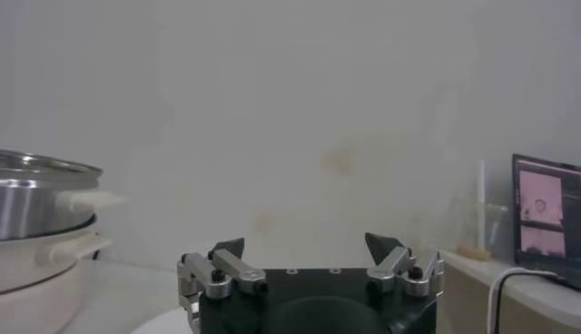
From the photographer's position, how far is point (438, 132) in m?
0.737

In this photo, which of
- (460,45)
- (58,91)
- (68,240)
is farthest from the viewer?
(460,45)

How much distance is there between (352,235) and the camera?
0.720 meters

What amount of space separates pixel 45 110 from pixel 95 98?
11.1 cm

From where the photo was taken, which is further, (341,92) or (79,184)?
(341,92)

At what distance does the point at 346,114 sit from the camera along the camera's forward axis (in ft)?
2.352

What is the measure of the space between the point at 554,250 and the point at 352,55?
633 millimetres

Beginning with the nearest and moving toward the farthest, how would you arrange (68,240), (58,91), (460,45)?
(68,240) < (58,91) < (460,45)

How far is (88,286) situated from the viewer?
541 millimetres

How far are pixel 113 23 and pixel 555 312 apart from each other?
98.0 cm

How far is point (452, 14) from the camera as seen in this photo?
2.425ft

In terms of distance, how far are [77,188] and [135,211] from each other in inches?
12.73

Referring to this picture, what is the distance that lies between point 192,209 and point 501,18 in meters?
0.898

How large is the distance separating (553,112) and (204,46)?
0.889 meters

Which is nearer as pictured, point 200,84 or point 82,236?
point 82,236

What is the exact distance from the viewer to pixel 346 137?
0.717 meters

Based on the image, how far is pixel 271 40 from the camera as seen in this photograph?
2.312 ft

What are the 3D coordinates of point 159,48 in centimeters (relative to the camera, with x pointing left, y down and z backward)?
(31.0, -28.8, -69.0)

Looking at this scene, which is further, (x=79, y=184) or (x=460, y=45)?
(x=460, y=45)

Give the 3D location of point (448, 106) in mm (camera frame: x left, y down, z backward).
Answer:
(-388, -163, -739)

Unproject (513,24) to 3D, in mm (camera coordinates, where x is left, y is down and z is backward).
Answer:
(-560, -377, -752)

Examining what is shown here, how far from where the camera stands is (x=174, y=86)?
690 millimetres

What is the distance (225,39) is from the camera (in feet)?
2.290
